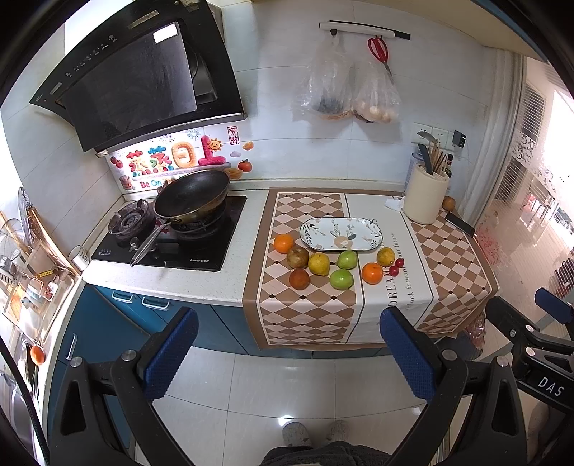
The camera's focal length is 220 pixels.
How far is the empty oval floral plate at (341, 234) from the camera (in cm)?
75.8
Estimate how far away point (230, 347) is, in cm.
102.9
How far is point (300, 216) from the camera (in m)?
0.824
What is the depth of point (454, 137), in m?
0.668
